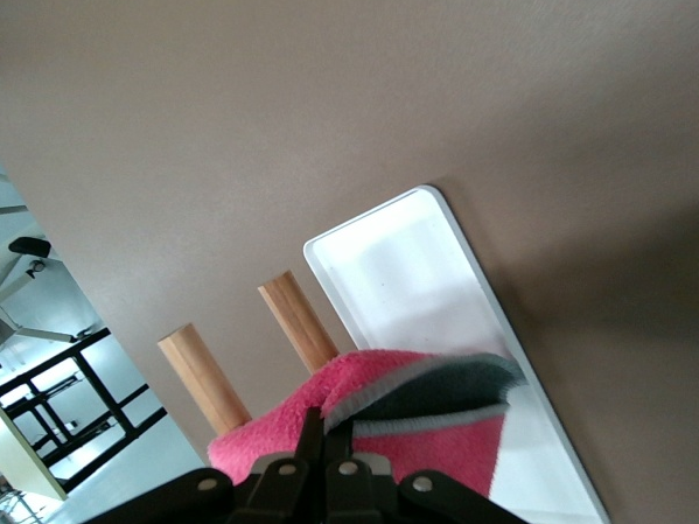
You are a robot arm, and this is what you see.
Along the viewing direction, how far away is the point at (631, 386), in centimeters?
22.1 centimeters
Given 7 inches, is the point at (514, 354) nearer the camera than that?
no
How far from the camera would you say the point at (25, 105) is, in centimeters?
43.1 centimeters
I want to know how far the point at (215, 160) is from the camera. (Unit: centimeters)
31.7 centimeters
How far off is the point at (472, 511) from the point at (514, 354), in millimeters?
160 millimeters
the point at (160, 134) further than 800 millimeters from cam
no
